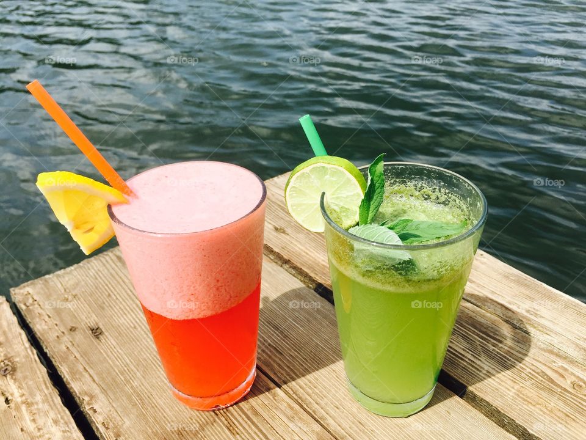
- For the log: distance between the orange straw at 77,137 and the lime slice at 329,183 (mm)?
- 146 mm
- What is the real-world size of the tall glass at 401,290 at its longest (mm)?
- 146 mm
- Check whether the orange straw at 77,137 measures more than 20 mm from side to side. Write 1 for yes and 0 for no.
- 0
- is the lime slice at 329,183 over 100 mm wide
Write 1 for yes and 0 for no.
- 0
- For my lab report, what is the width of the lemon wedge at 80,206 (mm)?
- 32 mm
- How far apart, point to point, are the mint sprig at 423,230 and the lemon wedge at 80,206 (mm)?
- 190 mm
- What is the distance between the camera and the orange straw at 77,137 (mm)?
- 437 mm
